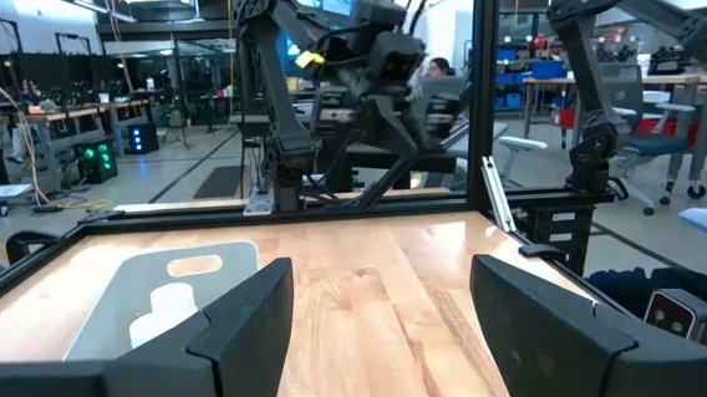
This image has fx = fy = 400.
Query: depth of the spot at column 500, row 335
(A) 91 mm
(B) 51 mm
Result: A
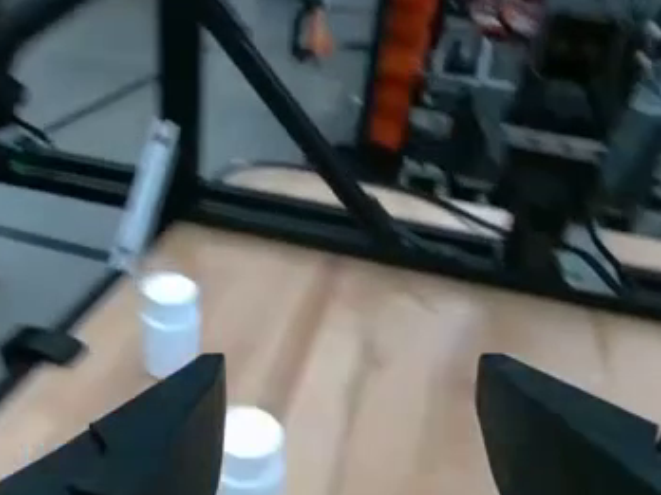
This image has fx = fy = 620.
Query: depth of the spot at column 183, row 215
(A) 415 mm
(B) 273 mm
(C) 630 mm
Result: C
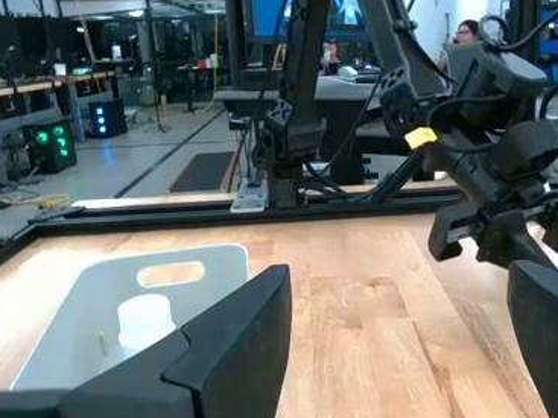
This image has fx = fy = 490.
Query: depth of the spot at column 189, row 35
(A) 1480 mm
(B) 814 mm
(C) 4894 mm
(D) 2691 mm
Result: C
